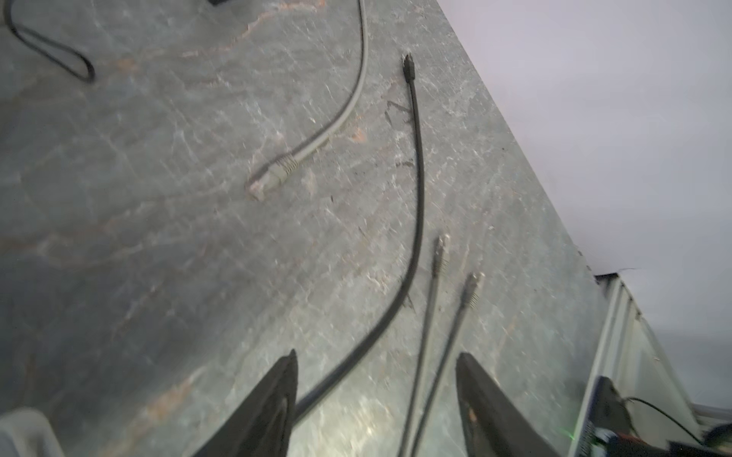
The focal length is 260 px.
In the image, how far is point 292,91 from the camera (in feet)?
0.797

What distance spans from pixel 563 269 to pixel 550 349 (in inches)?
5.16

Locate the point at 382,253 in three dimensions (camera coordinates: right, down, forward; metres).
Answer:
(0.012, 0.025, 0.241)

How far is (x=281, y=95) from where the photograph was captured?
236 mm

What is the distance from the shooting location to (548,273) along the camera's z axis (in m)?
0.372

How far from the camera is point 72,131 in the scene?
156 millimetres

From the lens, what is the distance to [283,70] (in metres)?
0.245

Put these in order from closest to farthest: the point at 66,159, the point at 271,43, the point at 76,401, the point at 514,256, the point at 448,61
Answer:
the point at 76,401, the point at 66,159, the point at 271,43, the point at 514,256, the point at 448,61

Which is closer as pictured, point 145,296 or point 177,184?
point 145,296

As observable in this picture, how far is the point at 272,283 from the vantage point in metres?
0.187

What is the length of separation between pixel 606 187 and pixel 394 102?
16.39 inches

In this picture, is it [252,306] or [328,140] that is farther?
[328,140]

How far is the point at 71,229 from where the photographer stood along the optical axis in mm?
144

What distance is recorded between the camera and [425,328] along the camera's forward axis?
240mm

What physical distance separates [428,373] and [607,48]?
51.2cm

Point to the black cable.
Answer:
[421, 190]

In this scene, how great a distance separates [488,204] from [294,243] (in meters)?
0.264

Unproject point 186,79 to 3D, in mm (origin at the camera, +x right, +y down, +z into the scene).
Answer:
(-142, -104, 198)
